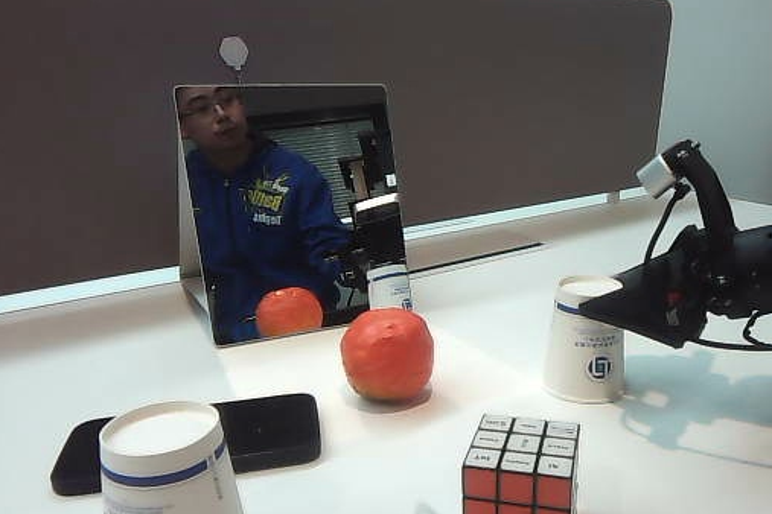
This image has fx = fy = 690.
If air were blown at the black phone at (x=270, y=429) from the photo's middle outward, which way would the black phone at (x=270, y=429) be pushed, right or left?
A. right
B. left
=> B.
With y growing downward, would a filter keeping objects whose y is greater than the y of the black phone at (x=270, y=429) keep the orange ball at (x=288, y=310)?
A. yes
B. no
=> B.
With pixel x increasing to the right, is the image centre's x minus the black phone at (x=270, y=429)'s x-coordinate negative or positive?
A. negative
B. positive
=> B.
